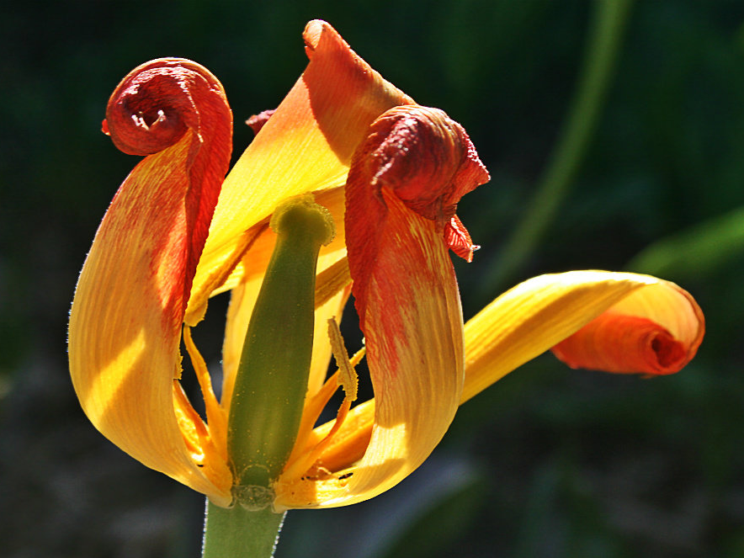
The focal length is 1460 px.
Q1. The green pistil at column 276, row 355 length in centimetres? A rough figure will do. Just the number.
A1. 4

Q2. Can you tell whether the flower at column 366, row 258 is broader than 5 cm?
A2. Yep.

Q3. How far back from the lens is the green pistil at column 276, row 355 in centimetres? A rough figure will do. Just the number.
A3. 17

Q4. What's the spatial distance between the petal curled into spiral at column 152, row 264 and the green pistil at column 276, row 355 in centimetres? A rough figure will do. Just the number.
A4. 2

